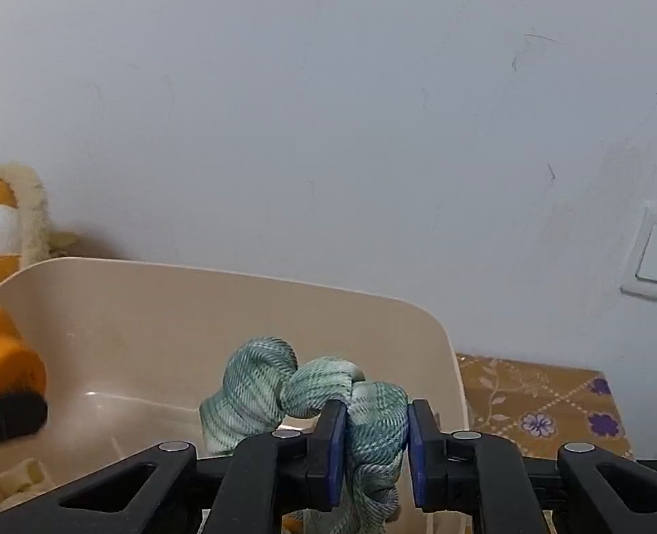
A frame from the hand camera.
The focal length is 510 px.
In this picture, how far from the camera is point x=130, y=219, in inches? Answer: ~18.7 in
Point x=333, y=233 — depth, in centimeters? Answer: ~44.2 cm
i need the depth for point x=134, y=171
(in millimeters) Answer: ~451 mm
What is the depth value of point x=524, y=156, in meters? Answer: ~0.381 m
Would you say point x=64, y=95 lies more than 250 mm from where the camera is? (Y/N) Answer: Y
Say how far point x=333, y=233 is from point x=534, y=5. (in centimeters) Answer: ~25.1 cm
